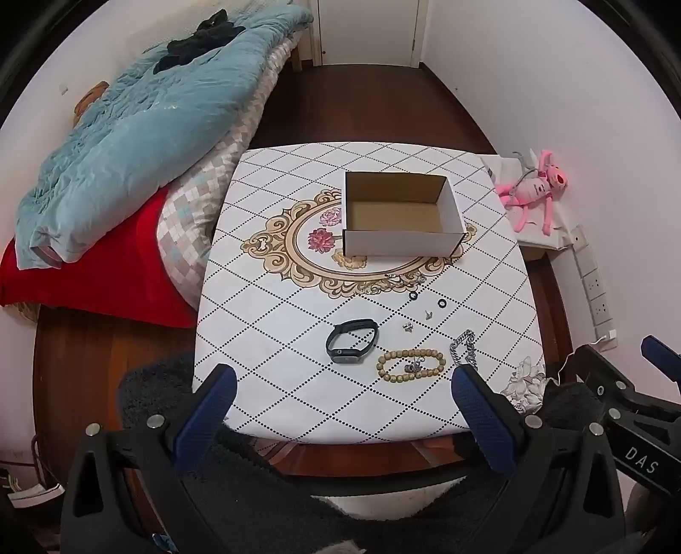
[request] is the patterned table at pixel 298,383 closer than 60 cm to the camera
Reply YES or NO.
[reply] YES.
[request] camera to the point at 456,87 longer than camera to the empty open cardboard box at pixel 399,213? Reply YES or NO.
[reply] YES.
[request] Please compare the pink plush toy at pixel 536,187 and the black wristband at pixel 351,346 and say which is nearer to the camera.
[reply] The black wristband.
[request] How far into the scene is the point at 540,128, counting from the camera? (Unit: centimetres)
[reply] Roughly 66.8 cm.
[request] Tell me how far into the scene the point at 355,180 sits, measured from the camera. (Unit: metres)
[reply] Roughly 0.400 m.
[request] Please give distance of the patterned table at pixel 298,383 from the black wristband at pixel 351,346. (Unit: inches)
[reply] Roughly 3.5 in.
